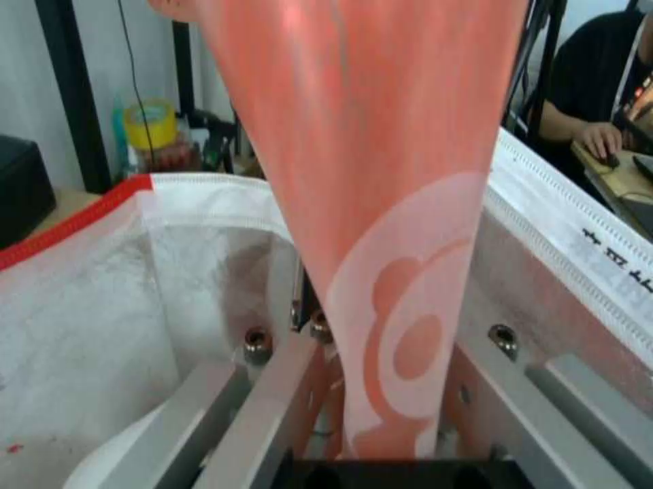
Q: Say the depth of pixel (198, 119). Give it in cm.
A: 112.3 cm
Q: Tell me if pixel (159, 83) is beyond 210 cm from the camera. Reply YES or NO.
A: NO
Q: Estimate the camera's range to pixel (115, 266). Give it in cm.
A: 19.9 cm
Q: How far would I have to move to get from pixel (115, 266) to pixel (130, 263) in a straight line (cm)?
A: 0.9 cm
